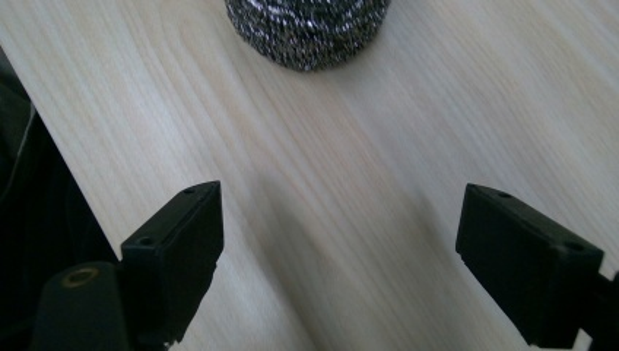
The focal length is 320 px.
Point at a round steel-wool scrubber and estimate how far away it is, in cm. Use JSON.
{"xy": [308, 32], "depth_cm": 9.9}
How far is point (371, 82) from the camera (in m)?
0.122
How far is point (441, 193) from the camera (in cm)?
11.7
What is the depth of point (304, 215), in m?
0.120
